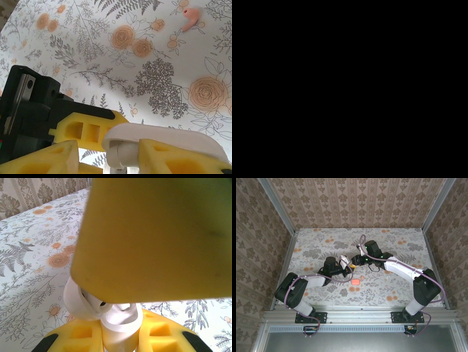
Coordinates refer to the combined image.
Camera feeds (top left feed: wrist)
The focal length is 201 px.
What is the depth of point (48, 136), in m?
0.129
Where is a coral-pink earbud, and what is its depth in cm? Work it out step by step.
Pixel: (190, 18)
Edge pixels: (190, 28), (191, 7)
Size in pixels = sqrt((191 - 190)**2 + (28 - 7)**2) = 21 px
Physical size ~ 2.5 cm
Depth = focal length * physical size / size in pixels = 201 * 2.5 / 21 = 23.9 cm
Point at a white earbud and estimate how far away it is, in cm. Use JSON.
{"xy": [117, 157], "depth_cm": 9.3}
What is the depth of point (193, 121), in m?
0.228
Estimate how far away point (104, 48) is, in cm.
32.7
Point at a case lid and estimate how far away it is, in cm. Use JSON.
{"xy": [166, 135], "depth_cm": 9.0}
